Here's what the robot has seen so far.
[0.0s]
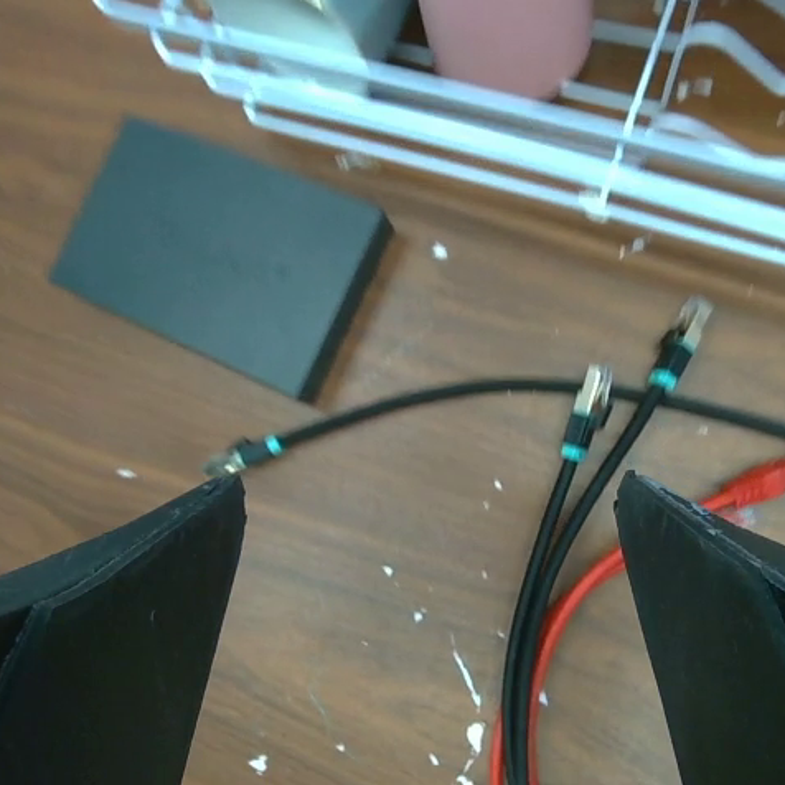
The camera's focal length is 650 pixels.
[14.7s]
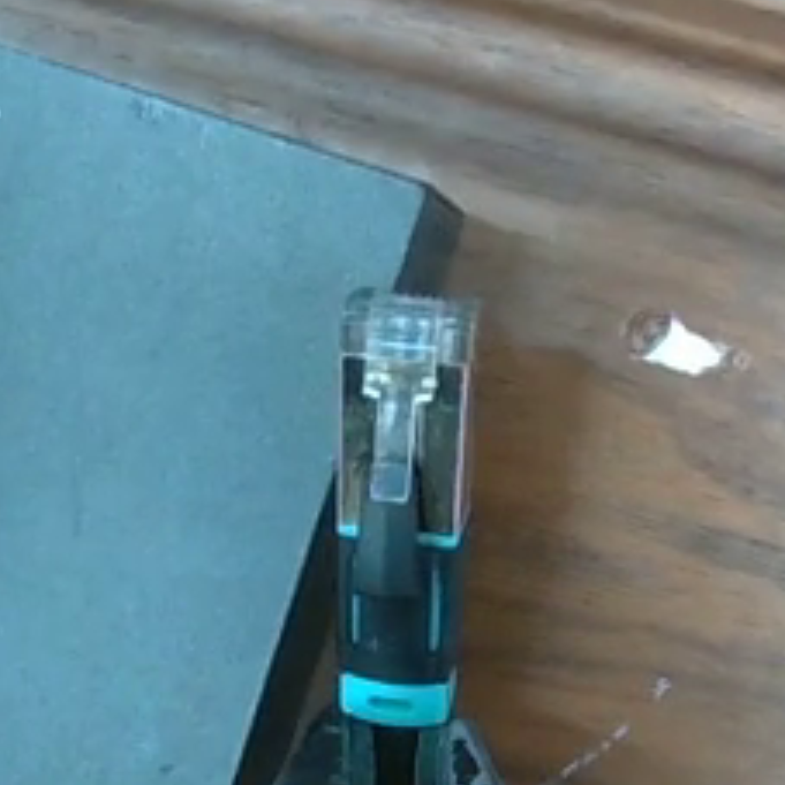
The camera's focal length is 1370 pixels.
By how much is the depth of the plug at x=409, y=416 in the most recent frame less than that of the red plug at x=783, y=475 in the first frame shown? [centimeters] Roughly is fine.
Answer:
15 cm
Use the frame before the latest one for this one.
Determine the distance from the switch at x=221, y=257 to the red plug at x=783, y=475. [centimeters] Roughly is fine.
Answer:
28 cm
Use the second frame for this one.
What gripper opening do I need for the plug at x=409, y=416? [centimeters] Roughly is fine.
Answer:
1 cm
